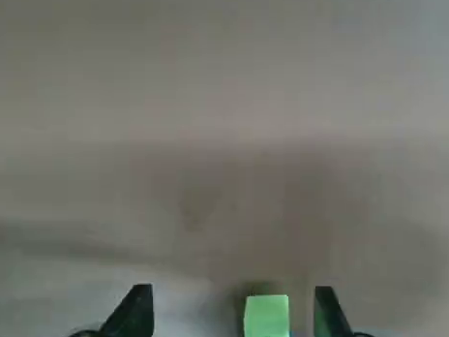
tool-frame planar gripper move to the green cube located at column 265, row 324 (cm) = 1.3 to the right; 1.0 down
